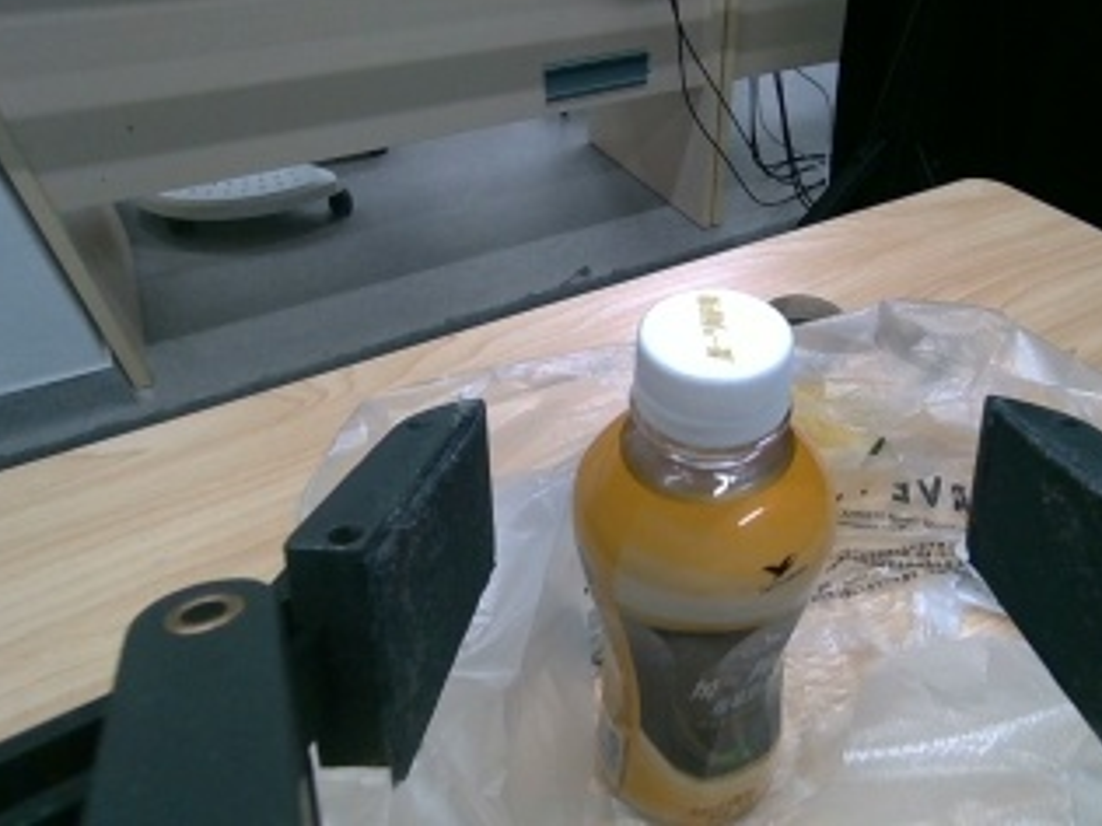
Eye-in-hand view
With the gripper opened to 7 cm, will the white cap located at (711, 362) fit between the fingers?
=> yes
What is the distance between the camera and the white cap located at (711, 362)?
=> Approximately 13.5 cm.
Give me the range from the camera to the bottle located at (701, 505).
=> About 14.8 cm.
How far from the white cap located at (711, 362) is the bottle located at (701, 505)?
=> My estimate is 3.0 cm.
